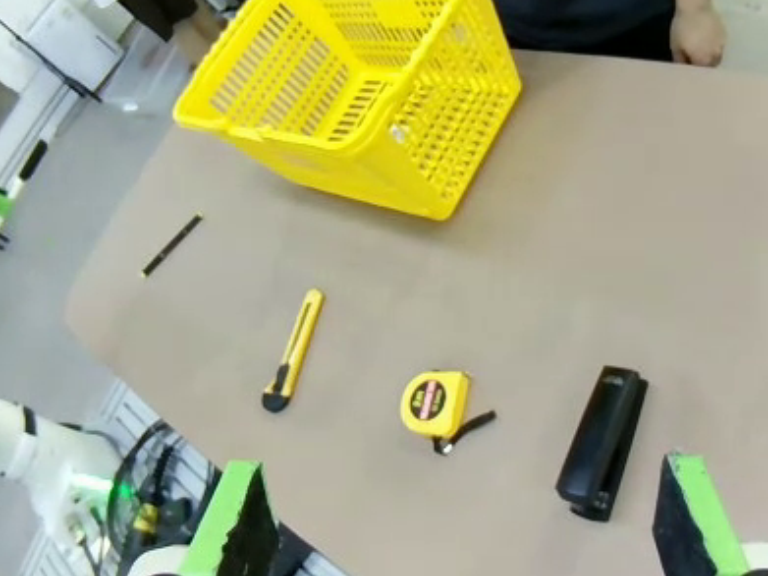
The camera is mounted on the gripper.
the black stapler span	115 mm
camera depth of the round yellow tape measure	634 mm
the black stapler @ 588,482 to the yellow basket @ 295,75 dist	640 mm
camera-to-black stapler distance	498 mm
